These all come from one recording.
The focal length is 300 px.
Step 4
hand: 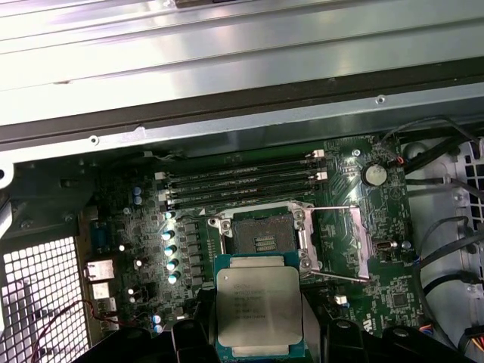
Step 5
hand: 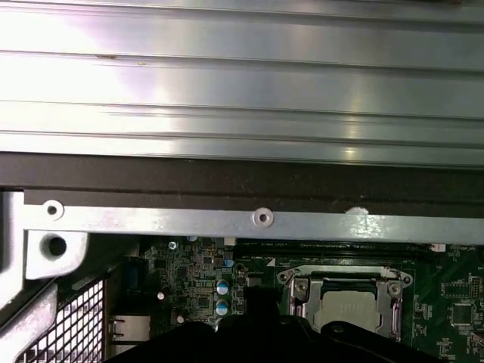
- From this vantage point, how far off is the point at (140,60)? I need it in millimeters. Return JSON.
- {"estimate_mm": 239}
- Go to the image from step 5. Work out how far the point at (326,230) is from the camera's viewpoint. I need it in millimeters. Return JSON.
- {"estimate_mm": 73}
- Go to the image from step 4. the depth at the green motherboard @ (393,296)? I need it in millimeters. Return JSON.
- {"estimate_mm": 286}
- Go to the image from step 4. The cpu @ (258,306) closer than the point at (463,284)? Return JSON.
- {"estimate": true}
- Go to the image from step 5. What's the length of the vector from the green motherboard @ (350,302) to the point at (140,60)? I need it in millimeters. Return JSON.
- {"estimate_mm": 246}
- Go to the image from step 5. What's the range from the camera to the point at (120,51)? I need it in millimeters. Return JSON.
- {"estimate_mm": 237}
